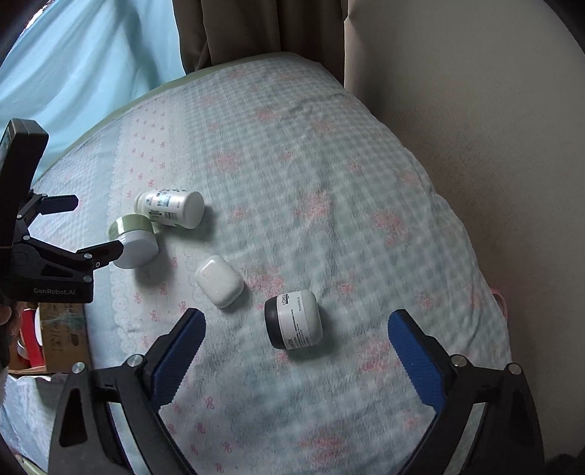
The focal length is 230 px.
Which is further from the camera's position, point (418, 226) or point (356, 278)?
point (418, 226)

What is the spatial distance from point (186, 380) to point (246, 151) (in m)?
0.323

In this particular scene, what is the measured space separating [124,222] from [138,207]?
4.4cm

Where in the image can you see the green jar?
(135, 235)

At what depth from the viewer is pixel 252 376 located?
210 mm

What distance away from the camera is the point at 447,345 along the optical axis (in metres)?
0.202

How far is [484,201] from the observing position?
32.6 cm

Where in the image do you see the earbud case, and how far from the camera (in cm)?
(220, 286), 23.7 cm

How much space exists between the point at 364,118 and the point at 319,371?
0.404 m

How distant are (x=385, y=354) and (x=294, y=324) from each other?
111mm

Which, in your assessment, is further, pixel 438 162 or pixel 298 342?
pixel 438 162

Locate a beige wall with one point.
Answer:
[483, 141]

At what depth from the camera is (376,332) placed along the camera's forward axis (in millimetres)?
219

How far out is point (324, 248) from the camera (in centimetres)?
26.0

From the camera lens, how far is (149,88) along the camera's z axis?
0.616m

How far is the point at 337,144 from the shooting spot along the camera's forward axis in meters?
0.325

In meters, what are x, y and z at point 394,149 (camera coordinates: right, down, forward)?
(0.165, -0.146, 0.330)

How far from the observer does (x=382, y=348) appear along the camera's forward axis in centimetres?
21.0

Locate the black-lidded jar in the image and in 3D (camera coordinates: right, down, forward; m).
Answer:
(295, 319), at (0.002, 0.070, 0.187)

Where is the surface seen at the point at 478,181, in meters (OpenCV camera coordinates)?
(0.356, -0.113, 0.327)

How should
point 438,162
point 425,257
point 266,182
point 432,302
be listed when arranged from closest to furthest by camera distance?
1. point 432,302
2. point 425,257
3. point 266,182
4. point 438,162
